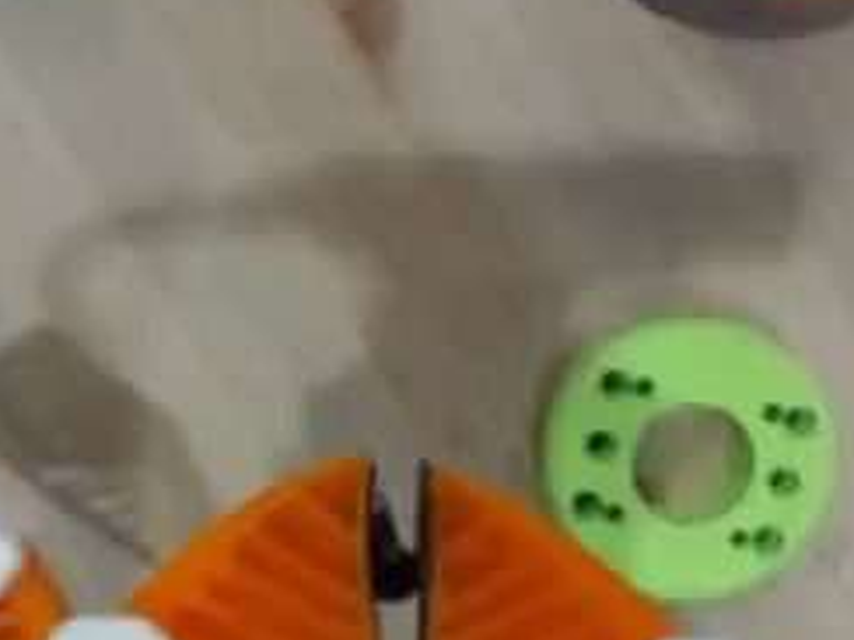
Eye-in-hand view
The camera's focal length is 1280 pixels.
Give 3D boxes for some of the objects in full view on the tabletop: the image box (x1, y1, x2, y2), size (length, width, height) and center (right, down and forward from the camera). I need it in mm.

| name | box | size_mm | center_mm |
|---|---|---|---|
| green object | [542, 318, 836, 602] | [91, 82, 20] | [81, 42, 402] |

